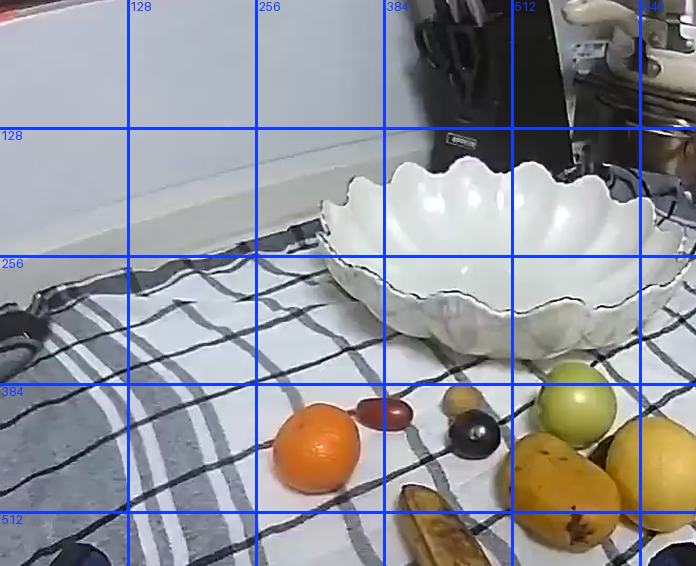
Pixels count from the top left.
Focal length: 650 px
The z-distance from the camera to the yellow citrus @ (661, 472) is 27.5 centimetres.
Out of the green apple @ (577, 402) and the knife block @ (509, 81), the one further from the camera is the knife block.
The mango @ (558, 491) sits 28.1 centimetres from the camera.
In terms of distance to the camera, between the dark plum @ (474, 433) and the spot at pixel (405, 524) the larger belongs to the dark plum @ (474, 433).
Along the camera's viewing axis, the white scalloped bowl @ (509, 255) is 56.5 centimetres out.
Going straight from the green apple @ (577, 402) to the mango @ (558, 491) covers 6.9 centimetres.
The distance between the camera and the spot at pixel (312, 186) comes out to 67.7 centimetres.
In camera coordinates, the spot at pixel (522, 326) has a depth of 37.5 centimetres.
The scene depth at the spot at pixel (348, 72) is 66.3 centimetres.
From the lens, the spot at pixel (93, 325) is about 49.8 centimetres away.
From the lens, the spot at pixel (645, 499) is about 27.6 centimetres away.
